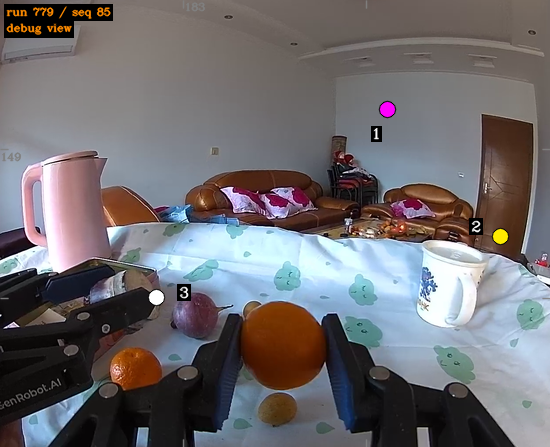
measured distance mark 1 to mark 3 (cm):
462
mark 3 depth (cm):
31
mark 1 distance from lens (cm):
394
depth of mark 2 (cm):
296
